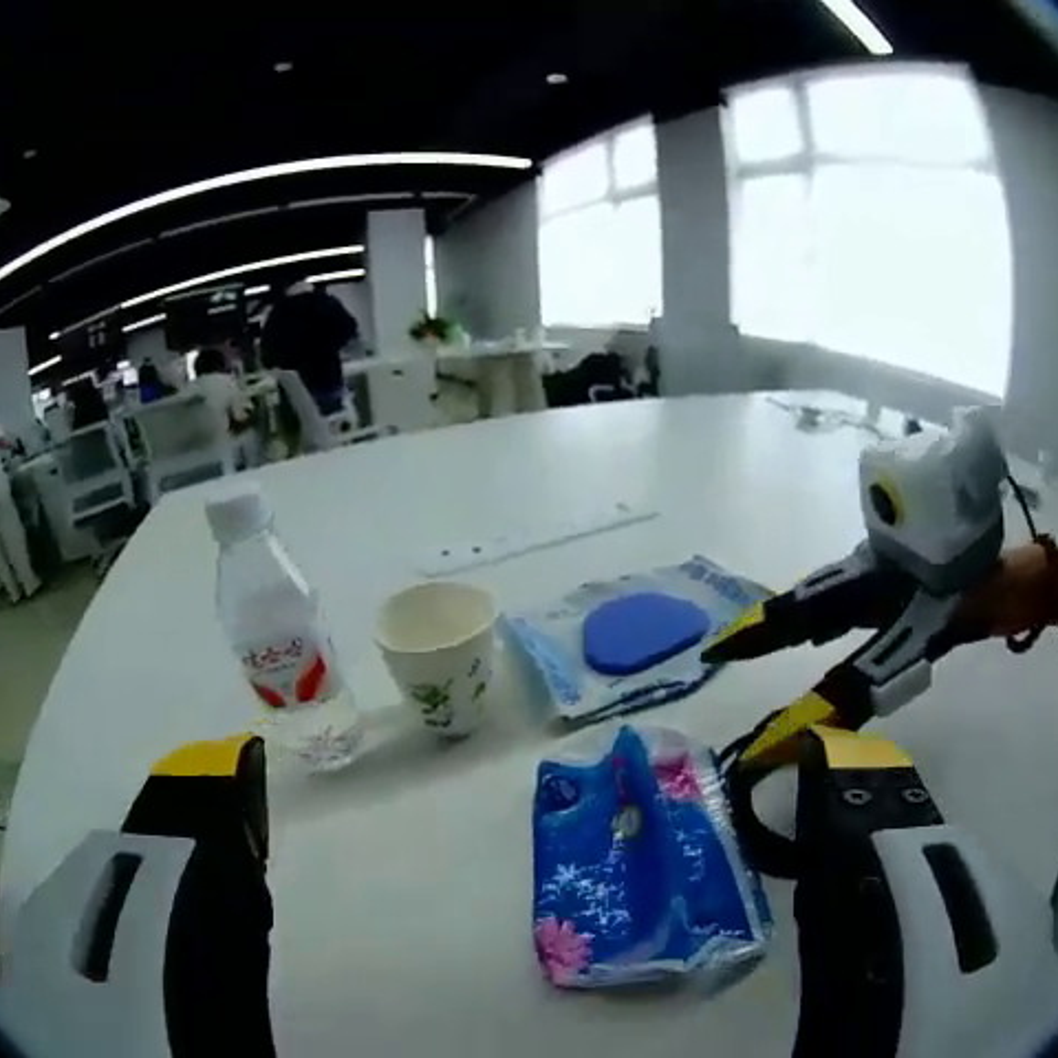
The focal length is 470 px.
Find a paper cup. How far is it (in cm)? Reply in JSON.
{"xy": [444, 671], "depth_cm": 24.2}
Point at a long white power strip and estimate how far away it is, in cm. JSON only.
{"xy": [527, 538], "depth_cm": 51.3}
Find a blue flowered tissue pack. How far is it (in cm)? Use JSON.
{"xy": [651, 893], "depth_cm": 15.8}
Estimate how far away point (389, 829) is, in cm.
21.4
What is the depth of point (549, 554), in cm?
47.9
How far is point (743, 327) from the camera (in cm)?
238.9
